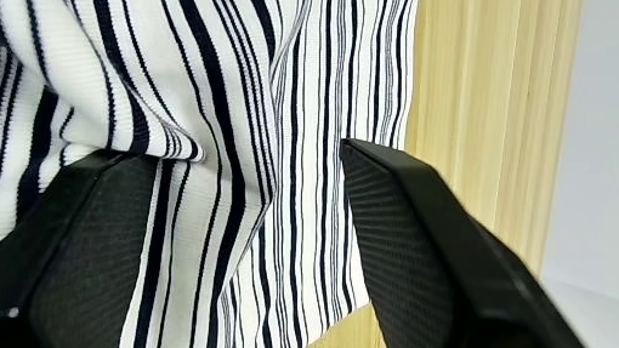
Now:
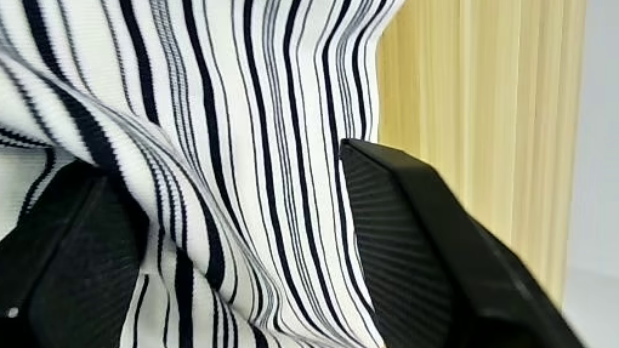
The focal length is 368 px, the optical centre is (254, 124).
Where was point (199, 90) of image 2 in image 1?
out of view
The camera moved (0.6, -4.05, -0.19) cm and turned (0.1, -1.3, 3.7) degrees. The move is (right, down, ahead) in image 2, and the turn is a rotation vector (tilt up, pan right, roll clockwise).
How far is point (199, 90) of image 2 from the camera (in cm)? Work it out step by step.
Match in image 1: out of view, so can't triangulate
Depth ≈ 10.4 cm
